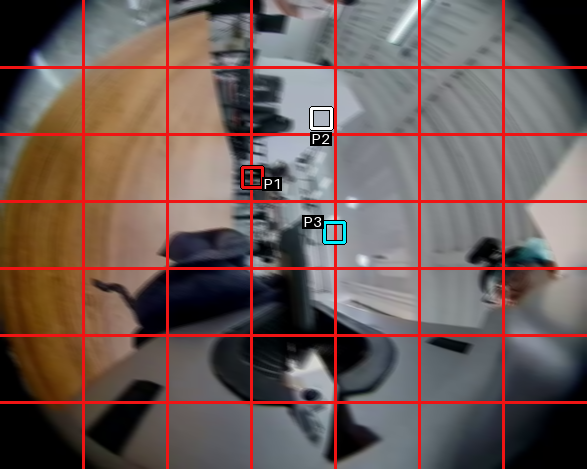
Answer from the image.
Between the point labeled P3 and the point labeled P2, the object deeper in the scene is the point labeled P3.
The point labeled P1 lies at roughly 10.9 ft from the camera.
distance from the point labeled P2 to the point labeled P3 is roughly 16.0 ft
